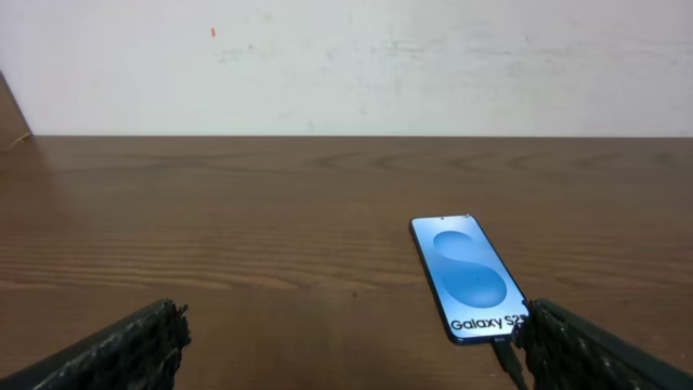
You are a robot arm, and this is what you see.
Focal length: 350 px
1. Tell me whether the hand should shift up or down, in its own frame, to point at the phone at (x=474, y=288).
Down
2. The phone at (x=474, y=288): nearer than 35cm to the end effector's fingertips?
Yes
